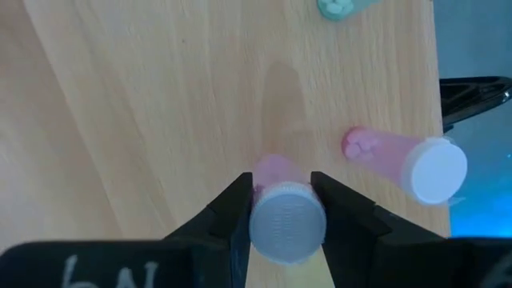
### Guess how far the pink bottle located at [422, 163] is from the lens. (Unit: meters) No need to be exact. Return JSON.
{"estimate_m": 0.10}

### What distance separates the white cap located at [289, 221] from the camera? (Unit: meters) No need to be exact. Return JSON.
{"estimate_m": 0.08}

